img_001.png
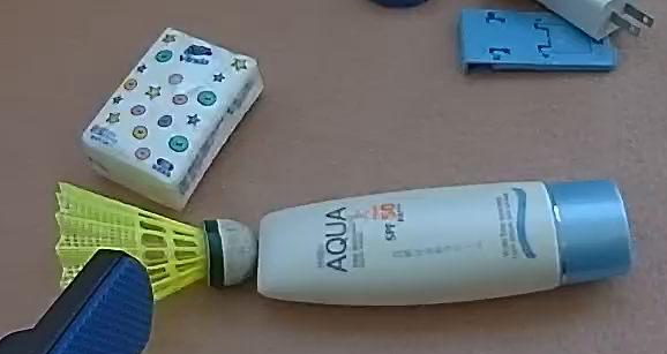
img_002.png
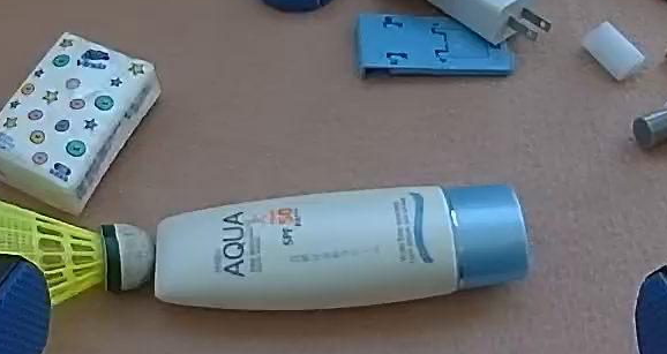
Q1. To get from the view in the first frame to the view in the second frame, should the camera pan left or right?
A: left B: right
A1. B: right

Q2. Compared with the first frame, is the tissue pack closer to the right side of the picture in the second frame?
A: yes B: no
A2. B: no

